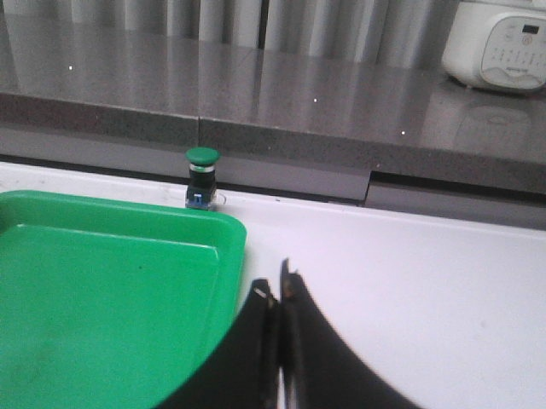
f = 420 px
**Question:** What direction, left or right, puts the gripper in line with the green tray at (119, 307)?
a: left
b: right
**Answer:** a: left

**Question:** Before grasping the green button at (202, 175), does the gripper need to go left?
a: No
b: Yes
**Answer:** b: Yes

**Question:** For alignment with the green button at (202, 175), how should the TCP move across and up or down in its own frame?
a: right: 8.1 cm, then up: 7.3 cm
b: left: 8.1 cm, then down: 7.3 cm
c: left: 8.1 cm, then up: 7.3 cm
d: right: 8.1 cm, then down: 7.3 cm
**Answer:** b: left: 8.1 cm, then down: 7.3 cm

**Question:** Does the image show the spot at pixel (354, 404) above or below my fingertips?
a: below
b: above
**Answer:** a: below

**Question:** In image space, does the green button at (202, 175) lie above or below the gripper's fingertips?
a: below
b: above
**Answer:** b: above

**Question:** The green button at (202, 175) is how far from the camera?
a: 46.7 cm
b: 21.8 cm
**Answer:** a: 46.7 cm

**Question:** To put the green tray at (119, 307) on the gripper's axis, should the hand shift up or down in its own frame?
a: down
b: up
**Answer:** a: down

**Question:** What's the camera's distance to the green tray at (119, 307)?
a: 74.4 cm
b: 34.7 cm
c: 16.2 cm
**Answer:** b: 34.7 cm

